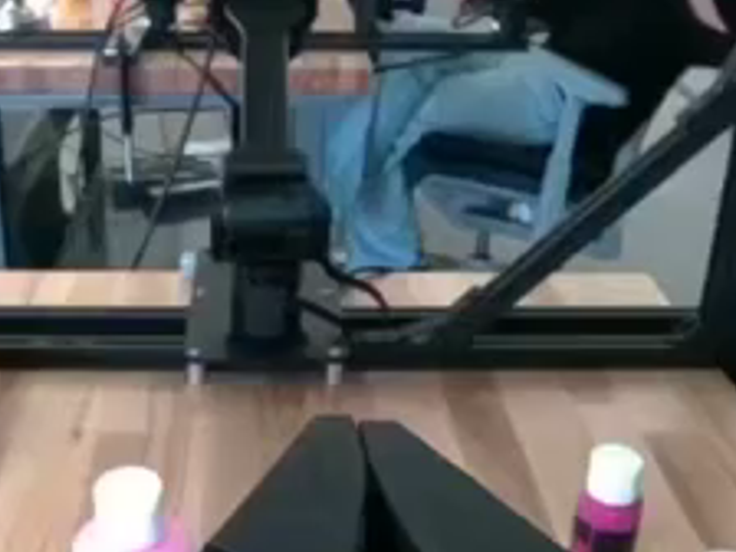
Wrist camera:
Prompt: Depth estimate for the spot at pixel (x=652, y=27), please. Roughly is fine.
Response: That's 2.07 m.

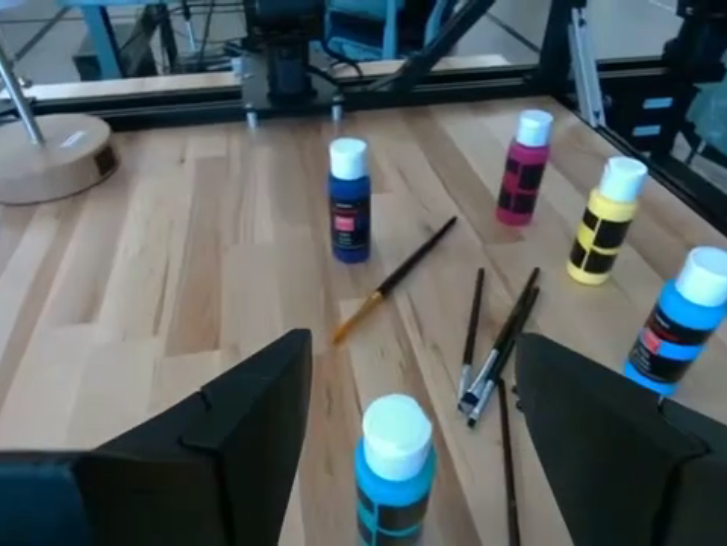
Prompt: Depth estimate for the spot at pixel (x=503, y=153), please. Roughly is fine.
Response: That's 0.56 m.

